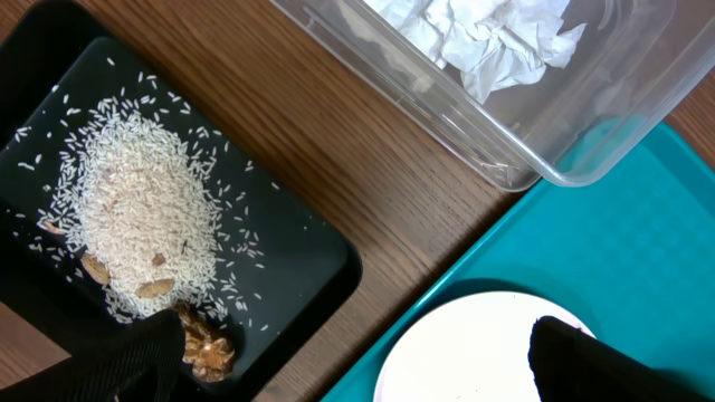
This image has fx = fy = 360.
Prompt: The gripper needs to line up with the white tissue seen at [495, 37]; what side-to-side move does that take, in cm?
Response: 8.7 cm to the right

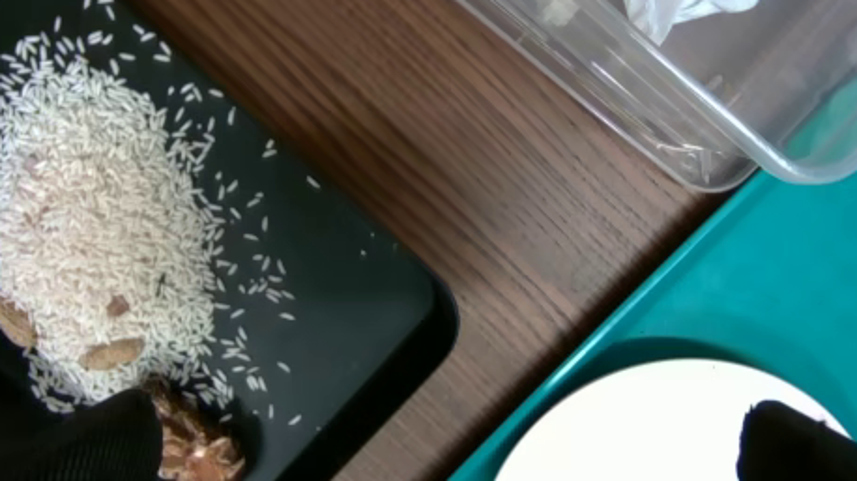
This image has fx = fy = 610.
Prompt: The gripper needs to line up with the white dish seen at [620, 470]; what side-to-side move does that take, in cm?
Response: 8.1 cm to the right

